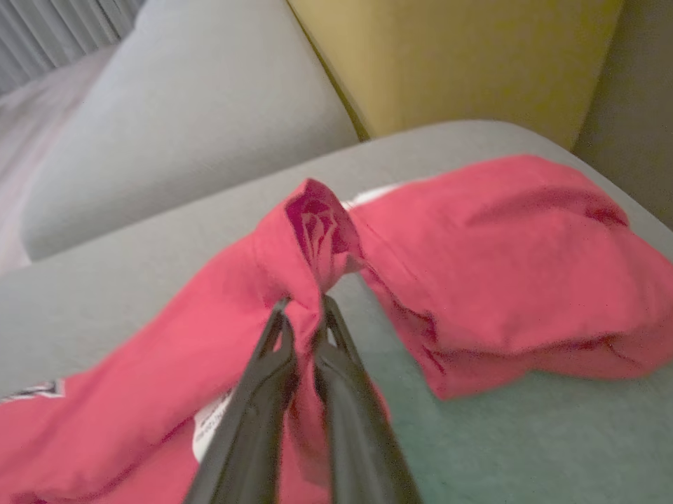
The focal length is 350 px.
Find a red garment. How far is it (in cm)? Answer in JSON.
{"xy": [523, 285], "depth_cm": 16.4}
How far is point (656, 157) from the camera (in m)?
0.42
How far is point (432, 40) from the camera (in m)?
0.37
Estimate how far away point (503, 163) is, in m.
0.22
